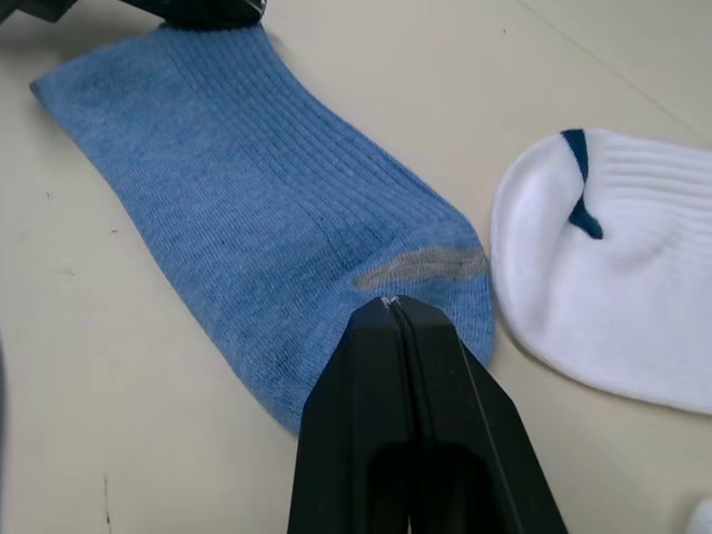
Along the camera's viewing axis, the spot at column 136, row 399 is 4.2 in out.
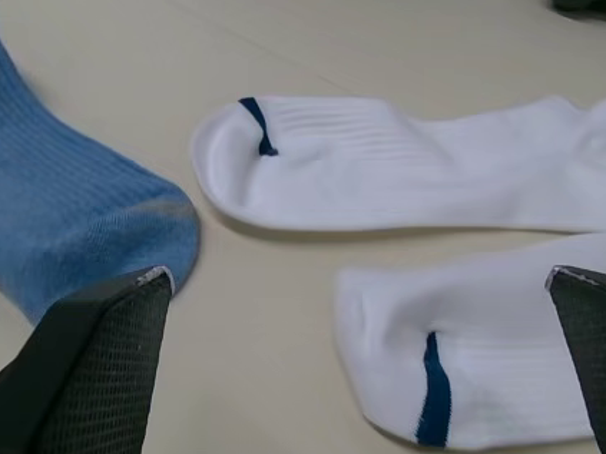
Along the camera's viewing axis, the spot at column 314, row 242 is 8.3 in out.
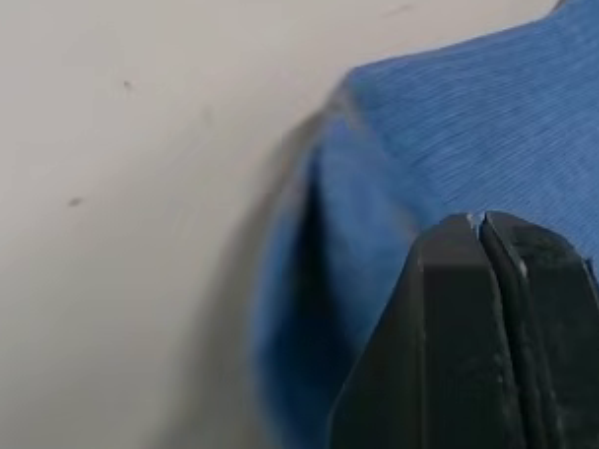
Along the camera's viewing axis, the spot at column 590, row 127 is 7.3 in out.
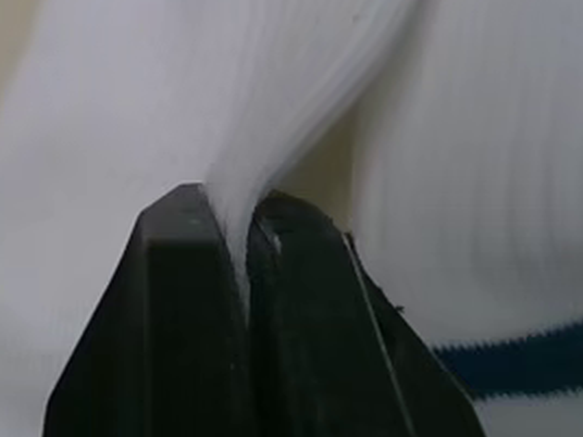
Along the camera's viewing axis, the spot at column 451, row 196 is 3.9 in out.
